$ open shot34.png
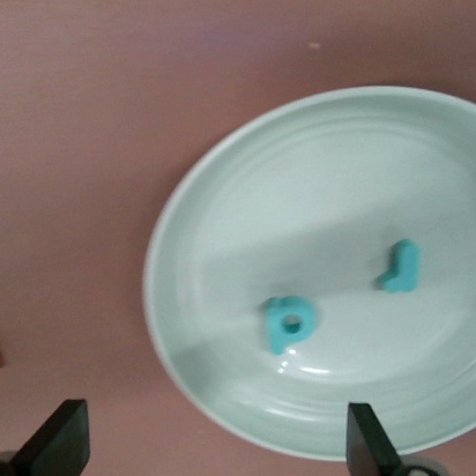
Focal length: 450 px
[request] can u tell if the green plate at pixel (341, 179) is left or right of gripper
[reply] Right.
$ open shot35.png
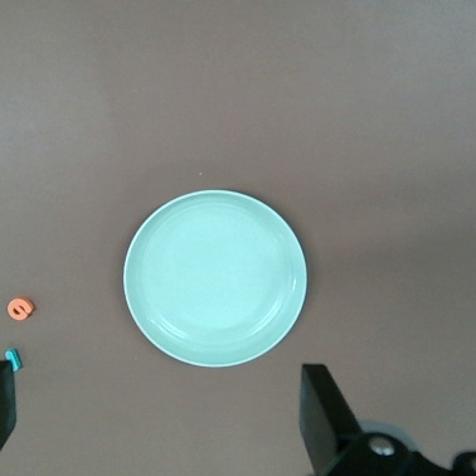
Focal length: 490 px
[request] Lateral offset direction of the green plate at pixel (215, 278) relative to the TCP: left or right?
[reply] Right.
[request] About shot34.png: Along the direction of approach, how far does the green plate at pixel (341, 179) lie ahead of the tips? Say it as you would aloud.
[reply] Two inches.
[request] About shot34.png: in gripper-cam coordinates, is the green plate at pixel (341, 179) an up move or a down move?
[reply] Up.
